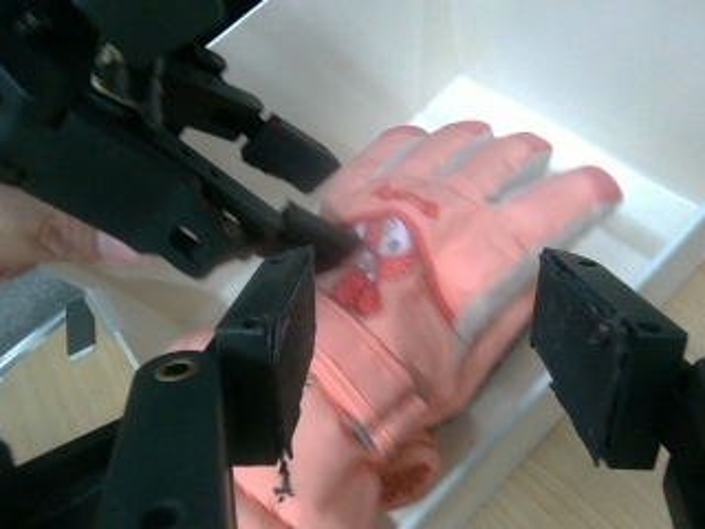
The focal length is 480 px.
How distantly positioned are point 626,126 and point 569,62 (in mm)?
49

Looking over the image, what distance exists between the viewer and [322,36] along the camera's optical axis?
26.1cm

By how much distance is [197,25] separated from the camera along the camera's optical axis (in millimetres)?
115

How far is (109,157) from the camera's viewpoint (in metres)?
0.125

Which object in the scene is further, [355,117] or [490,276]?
[355,117]

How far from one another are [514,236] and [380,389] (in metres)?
0.076

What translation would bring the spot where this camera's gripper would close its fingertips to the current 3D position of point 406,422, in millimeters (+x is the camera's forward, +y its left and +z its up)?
(51, -4, -47)

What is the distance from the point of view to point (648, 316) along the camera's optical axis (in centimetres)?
7.1

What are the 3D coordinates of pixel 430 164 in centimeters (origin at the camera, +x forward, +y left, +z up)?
(20.6, -3.4, 4.3)

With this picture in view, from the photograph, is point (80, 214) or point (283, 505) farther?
point (283, 505)

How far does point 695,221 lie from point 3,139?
0.572 ft

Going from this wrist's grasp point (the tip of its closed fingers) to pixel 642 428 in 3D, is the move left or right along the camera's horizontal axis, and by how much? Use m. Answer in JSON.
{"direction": "right", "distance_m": 0.030}

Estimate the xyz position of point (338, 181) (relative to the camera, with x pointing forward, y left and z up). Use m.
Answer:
(0.215, 0.006, 0.037)

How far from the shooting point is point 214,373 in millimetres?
66

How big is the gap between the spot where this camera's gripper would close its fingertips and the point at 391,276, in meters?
0.063

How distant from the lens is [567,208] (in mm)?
184

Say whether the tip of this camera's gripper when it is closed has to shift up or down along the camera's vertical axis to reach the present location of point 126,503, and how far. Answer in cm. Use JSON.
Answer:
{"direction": "down", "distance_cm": 1.7}

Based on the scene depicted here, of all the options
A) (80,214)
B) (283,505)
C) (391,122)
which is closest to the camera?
(80,214)

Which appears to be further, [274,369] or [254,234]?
[254,234]

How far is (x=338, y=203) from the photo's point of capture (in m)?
0.203

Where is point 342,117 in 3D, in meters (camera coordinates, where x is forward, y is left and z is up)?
(0.307, 0.006, 0.094)

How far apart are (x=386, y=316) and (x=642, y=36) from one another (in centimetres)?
18.7

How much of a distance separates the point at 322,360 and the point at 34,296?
140.8cm

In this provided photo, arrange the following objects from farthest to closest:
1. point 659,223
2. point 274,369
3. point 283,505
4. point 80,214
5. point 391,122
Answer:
point 391,122, point 659,223, point 283,505, point 80,214, point 274,369

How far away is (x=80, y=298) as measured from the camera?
0.372 metres

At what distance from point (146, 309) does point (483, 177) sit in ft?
0.688

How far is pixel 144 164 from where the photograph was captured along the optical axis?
0.127 meters
